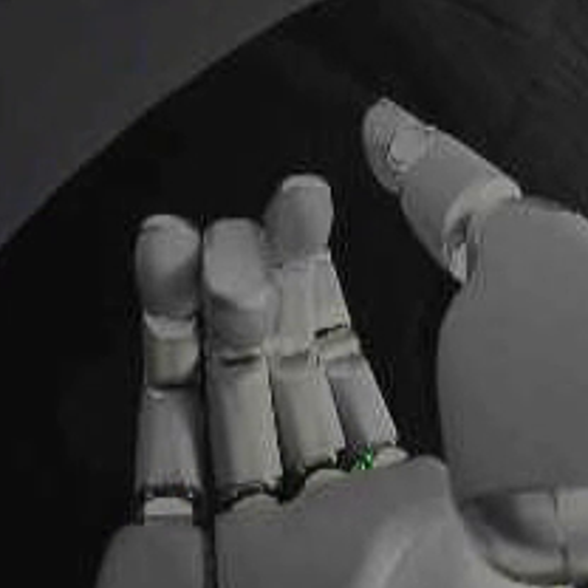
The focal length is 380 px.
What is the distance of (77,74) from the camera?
0.226 m

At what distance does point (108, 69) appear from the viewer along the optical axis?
250 millimetres

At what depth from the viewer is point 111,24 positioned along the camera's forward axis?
218mm

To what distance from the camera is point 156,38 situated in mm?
270
